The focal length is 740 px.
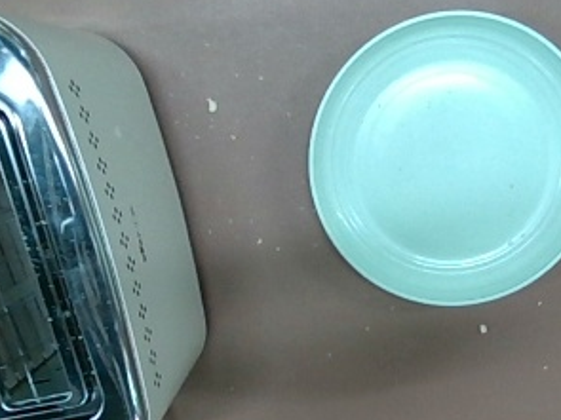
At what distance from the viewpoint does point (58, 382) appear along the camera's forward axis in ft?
1.299

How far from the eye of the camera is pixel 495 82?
501mm

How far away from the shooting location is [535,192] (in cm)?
50.9

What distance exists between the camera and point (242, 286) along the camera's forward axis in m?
0.549

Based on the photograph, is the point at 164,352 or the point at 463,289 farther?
the point at 463,289

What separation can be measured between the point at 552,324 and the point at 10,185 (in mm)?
383

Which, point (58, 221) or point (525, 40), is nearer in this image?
point (58, 221)

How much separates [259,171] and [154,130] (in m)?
0.077

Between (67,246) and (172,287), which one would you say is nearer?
(67,246)

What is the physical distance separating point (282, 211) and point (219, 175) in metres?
0.051

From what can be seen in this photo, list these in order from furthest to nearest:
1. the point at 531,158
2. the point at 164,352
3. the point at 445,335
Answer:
the point at 445,335
the point at 531,158
the point at 164,352

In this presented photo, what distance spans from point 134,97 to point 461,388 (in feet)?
1.031

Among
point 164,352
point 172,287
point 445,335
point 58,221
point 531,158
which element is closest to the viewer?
point 58,221

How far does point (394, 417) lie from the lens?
554 millimetres

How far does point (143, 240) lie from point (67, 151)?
85 mm

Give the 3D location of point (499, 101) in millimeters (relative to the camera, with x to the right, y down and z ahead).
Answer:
(151, -74, 503)

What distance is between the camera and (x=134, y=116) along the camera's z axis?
0.470 metres

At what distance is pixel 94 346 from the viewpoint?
0.373 m

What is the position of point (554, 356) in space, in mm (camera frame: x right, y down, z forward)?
(208, 111, 534)

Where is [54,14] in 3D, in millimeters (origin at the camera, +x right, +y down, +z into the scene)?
(-151, -131, 532)

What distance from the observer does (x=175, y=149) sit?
0.538m

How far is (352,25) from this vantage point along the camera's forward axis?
1.682ft

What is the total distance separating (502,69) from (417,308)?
181mm
